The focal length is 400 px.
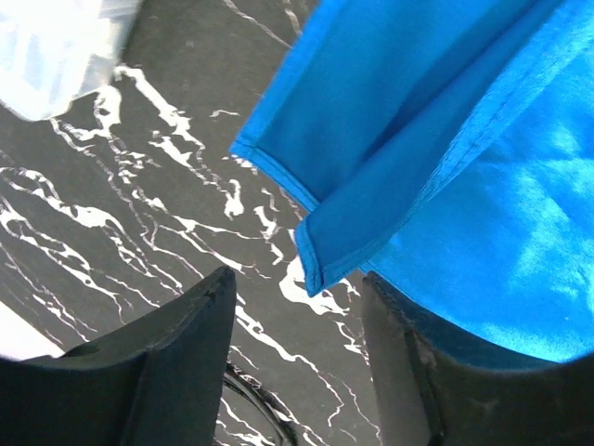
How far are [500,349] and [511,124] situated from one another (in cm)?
9.5

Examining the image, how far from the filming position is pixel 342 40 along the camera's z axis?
14.5cm

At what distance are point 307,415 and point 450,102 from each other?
23.7 cm

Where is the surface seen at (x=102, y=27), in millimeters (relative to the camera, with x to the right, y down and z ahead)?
(-76, -76, 157)

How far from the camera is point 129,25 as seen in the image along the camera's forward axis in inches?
6.60

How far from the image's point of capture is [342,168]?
17.2 cm

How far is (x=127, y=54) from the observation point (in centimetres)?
17.9

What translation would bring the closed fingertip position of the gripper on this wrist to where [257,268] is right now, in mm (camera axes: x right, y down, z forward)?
(-22, 6, 73)

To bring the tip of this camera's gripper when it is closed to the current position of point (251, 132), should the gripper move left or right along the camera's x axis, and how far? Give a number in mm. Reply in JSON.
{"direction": "left", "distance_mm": 19}

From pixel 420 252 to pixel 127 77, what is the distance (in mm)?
156

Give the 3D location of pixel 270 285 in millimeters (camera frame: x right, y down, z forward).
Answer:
(-15, 35, 227)

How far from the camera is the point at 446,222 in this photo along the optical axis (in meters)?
0.170

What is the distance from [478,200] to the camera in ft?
0.525

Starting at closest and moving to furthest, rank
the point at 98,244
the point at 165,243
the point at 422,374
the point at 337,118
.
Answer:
the point at 422,374, the point at 337,118, the point at 165,243, the point at 98,244

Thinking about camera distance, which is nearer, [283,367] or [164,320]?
[164,320]

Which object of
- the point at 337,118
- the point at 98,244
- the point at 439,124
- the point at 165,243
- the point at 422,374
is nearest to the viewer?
the point at 422,374

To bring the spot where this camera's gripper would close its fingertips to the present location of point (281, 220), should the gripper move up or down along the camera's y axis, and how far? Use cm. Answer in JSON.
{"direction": "up", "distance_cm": 2.0}

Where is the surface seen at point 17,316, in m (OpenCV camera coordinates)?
(-0.245, 0.082, 0.351)

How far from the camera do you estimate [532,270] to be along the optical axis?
168mm

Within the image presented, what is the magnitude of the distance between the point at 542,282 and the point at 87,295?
0.290 metres

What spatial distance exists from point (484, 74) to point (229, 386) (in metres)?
0.257

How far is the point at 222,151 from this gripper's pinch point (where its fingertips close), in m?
0.075

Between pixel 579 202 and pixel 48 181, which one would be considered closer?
pixel 579 202

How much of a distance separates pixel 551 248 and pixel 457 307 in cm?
5.0

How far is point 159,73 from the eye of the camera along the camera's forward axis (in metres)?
0.178

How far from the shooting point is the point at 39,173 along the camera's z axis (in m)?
0.240

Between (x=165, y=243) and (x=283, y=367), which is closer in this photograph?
(x=165, y=243)
